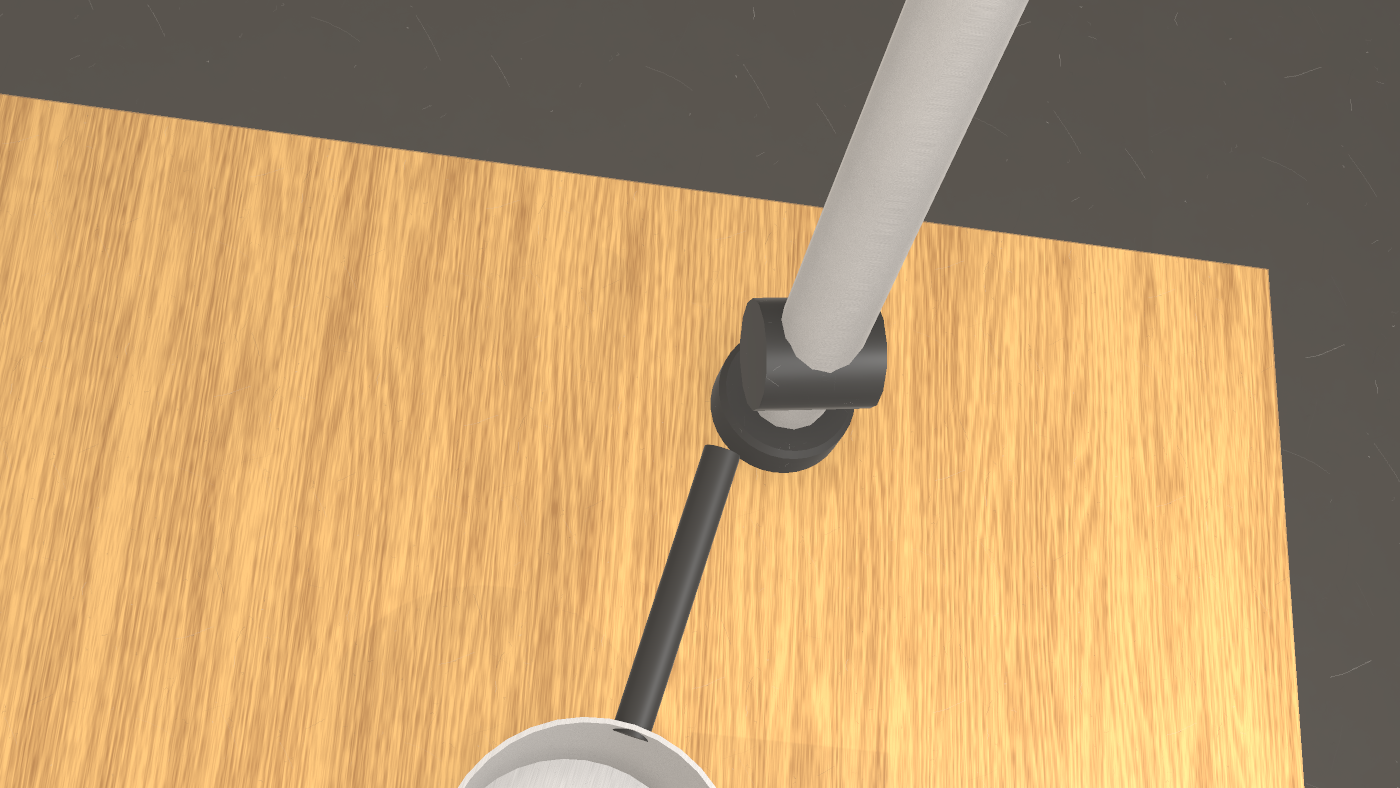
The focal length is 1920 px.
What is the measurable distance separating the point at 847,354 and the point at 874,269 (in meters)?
0.09

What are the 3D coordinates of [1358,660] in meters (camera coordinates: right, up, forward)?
(0.706, -0.286, 2.064)

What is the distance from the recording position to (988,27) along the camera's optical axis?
0.88 meters

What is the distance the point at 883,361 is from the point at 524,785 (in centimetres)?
33.0

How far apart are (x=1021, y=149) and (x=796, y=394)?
3.784 ft

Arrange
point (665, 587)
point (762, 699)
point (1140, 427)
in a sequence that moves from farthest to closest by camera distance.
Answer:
point (1140, 427) → point (762, 699) → point (665, 587)

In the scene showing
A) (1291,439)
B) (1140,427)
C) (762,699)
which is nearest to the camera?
(762,699)

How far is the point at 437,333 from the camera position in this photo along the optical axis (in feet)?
4.07

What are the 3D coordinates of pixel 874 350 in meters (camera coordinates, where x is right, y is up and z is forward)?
(0.104, 0.026, 1.151)

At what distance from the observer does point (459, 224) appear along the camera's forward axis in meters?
1.27

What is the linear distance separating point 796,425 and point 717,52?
106.0cm

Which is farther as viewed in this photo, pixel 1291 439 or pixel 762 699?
pixel 1291 439

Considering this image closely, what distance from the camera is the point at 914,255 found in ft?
4.36

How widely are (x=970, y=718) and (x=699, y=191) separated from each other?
39.7 centimetres

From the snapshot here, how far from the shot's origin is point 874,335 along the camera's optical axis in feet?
3.78

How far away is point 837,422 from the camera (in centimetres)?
123.2

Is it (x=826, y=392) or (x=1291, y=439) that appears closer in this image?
(x=826, y=392)

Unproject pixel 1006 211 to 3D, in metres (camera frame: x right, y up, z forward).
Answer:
(0.349, 0.208, 2.189)

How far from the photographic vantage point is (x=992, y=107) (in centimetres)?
223.8

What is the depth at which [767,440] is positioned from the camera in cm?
121.8

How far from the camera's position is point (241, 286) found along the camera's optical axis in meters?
1.23

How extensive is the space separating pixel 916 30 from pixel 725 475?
313 millimetres

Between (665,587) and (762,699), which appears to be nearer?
(665,587)
